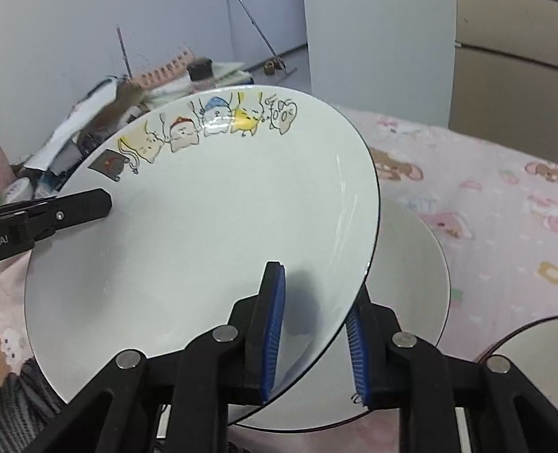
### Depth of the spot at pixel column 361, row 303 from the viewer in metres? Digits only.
0.094

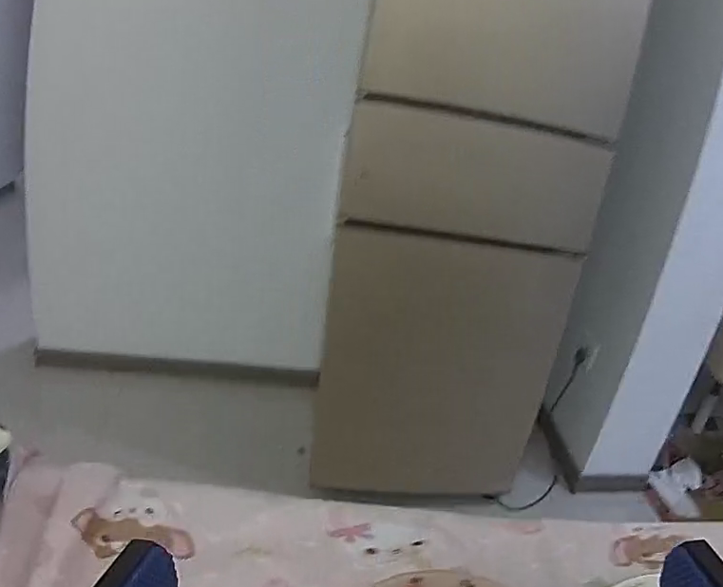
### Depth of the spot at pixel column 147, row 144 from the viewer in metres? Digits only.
1.544

